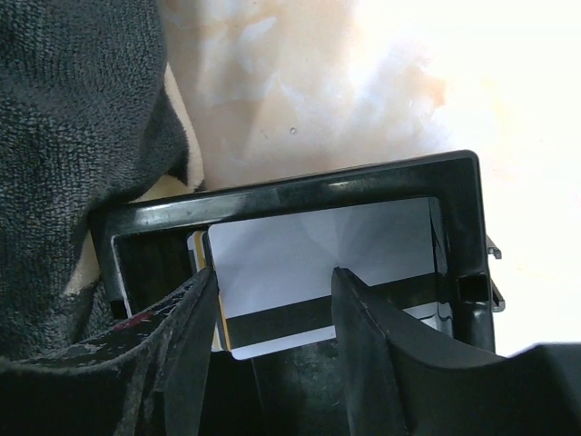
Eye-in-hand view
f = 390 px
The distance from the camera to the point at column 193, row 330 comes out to 103 mm.
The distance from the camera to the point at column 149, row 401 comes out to 71 mm.
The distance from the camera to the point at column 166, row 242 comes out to 155 mm.
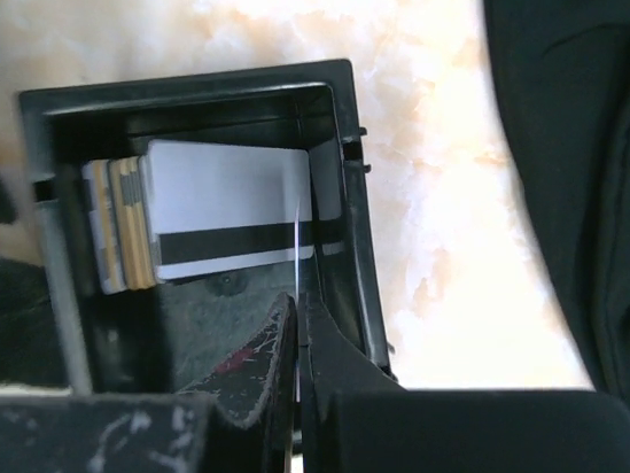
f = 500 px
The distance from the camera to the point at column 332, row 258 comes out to 219 mm.
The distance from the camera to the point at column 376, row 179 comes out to 272 mm.
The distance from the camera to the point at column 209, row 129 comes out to 219 mm.
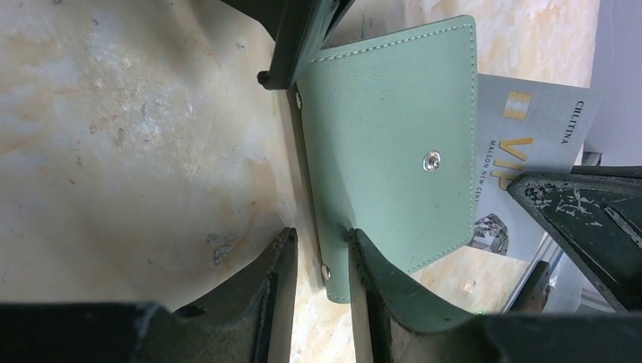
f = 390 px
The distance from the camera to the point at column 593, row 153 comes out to 547 mm.
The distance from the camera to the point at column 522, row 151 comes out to 166 mm.
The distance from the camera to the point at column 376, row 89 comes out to 137 mm.
